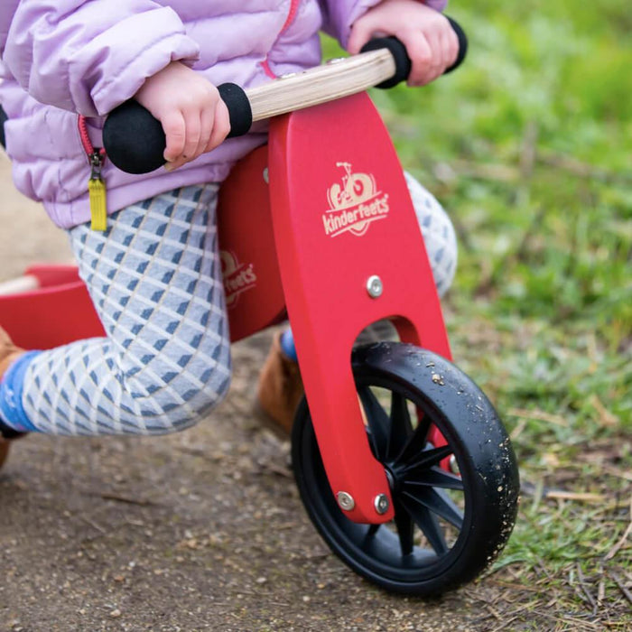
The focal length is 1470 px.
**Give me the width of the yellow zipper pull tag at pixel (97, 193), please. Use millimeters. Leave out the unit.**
11

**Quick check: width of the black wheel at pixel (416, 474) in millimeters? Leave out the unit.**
174

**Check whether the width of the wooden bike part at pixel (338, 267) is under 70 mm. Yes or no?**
No.

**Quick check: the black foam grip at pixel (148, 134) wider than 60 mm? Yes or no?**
No.

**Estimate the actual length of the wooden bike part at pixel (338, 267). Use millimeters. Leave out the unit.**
289

